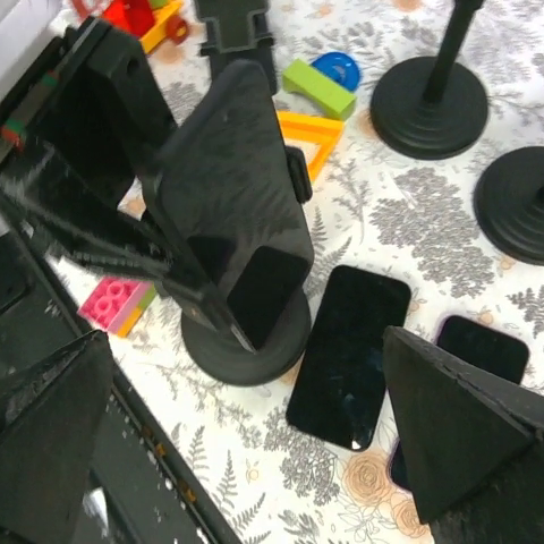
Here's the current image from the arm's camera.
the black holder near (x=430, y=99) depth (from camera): 45.9 centimeters.
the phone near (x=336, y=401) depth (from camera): 39.7 centimeters.
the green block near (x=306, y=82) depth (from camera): 47.7 centimeters.
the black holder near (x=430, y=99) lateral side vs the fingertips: Right.
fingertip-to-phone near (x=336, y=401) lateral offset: 7.1 centimeters to the right.
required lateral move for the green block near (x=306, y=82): Right.
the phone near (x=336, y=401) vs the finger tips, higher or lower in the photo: Lower.
